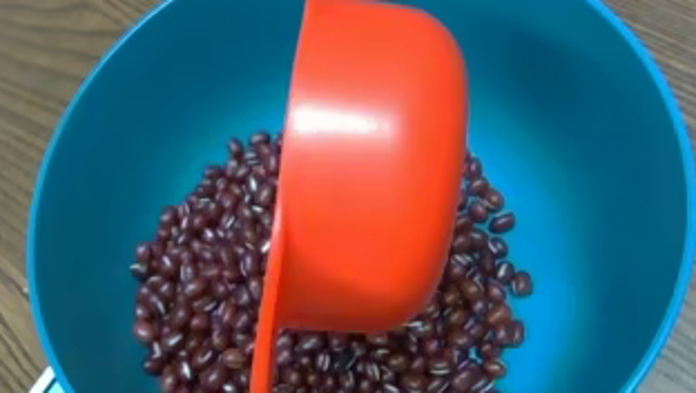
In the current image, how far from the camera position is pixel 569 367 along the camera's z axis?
199mm

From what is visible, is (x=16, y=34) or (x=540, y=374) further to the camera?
(x=16, y=34)

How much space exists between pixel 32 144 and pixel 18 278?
0.070 m

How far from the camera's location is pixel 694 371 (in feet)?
0.832

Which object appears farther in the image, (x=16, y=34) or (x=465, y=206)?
(x=16, y=34)

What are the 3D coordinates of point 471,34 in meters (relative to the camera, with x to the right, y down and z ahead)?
(0.038, -0.050, 0.234)

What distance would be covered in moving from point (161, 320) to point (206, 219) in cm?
3.9

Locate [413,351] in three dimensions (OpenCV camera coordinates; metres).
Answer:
(0.019, 0.045, 0.212)

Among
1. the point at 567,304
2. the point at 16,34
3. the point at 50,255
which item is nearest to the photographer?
the point at 50,255

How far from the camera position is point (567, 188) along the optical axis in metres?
0.226

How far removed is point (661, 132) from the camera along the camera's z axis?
0.183 m

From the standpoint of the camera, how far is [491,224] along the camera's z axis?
9.43 inches

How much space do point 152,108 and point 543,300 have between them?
0.137 metres

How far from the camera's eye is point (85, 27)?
369 mm

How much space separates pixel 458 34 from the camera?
237 millimetres

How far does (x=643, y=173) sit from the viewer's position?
19.0 centimetres

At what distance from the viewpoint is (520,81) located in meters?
0.231

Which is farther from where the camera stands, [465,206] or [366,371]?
[465,206]

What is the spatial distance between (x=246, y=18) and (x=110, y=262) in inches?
3.53

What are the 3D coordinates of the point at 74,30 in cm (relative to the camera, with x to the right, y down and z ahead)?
(-14.2, -8.6, 36.9)

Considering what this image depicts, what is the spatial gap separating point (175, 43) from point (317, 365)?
0.110 metres

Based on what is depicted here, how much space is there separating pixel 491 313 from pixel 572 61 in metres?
0.075

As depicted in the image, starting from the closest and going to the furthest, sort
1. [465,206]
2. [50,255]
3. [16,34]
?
[50,255]
[465,206]
[16,34]
